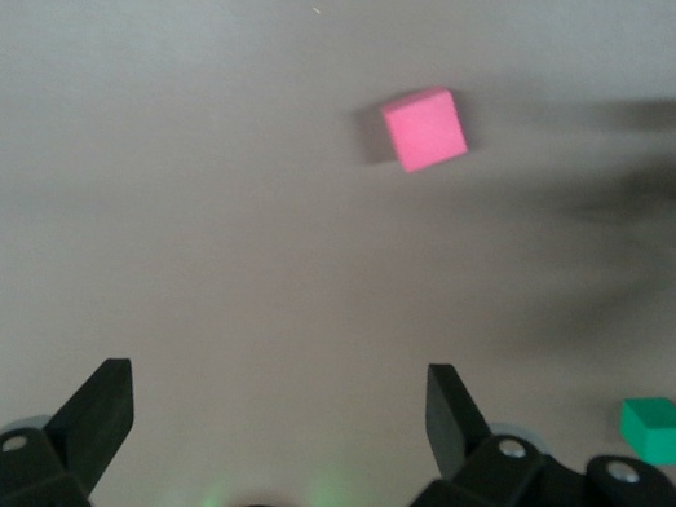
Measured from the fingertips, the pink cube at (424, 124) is 13 inches away.
